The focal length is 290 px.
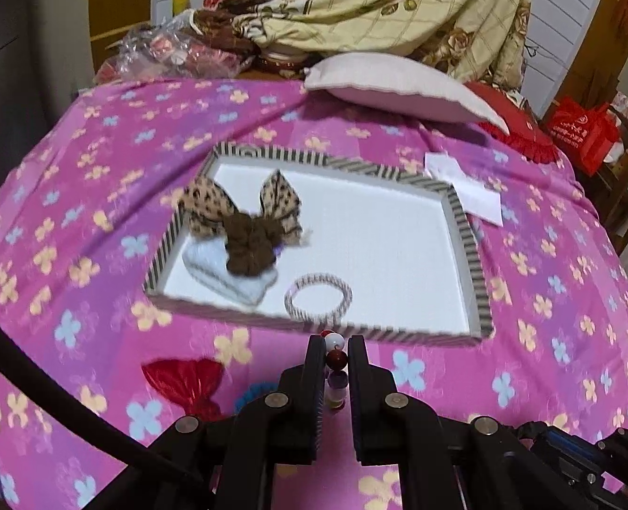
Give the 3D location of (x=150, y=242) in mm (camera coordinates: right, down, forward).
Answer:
(-187, -16, 294)

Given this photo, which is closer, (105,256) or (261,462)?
(261,462)

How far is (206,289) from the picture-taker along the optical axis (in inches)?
10.51

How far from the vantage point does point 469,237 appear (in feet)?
1.030

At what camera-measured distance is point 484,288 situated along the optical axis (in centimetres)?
26.5

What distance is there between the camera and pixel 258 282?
0.251 m

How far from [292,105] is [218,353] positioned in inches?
17.86

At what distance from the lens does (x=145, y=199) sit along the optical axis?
322mm

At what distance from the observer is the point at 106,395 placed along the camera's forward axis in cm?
19.0

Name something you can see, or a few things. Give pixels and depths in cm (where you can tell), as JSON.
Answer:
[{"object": "striped-edged tray", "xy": [474, 255], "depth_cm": 29.7}, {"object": "beaded bracelet", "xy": [336, 359]}, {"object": "pink flowered bedspread", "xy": [101, 150]}, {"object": "leopard-print bow scrunchie", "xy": [248, 226], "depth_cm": 24.9}, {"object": "folded white cloth", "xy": [225, 274], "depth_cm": 24.2}, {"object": "striped bangle", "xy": [319, 297]}]

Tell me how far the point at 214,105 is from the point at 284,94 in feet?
0.500

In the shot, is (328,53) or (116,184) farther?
(328,53)

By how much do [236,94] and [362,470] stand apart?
641 millimetres

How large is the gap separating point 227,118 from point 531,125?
760 mm

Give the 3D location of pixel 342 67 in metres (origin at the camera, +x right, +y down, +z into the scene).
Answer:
(0.044, -0.338, 0.441)

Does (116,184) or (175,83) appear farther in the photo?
(175,83)

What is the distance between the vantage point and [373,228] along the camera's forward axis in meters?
0.343

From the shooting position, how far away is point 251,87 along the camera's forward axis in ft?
1.834
